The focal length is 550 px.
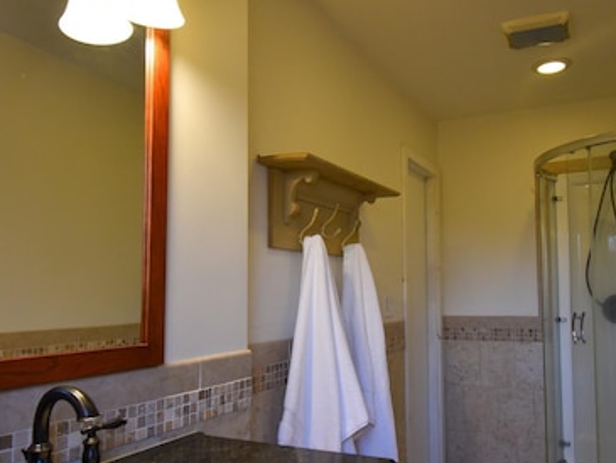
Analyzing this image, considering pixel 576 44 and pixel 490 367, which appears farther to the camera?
pixel 490 367

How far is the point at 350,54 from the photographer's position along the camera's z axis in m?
2.52

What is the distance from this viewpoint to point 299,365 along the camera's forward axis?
1719 mm

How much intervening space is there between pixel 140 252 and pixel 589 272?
2250 mm

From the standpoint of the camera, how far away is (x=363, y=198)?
2.30m

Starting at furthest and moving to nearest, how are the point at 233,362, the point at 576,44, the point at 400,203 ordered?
the point at 400,203
the point at 576,44
the point at 233,362

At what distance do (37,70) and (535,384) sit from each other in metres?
3.04

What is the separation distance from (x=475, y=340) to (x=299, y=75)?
6.80ft

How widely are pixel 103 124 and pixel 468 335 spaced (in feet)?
8.96

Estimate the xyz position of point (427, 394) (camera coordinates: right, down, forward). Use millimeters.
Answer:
(743, 1008, 3266)

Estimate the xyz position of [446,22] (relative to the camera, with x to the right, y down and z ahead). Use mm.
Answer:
(587, -872, 2309)

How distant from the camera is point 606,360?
8.10 feet

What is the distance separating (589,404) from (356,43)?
2.19 meters

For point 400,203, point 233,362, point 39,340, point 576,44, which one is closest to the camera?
point 39,340

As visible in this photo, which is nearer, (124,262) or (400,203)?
(124,262)

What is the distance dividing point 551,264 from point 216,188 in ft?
7.30

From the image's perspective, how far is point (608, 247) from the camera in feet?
8.34

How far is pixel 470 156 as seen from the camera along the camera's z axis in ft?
11.5

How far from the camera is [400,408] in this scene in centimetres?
275

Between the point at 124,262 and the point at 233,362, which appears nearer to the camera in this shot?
the point at 124,262

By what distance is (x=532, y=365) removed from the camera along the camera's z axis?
3163mm

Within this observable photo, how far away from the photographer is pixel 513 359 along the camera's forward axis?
3.22m

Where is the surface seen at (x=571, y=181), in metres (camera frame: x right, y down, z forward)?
(1.41, -0.26, 2.82)
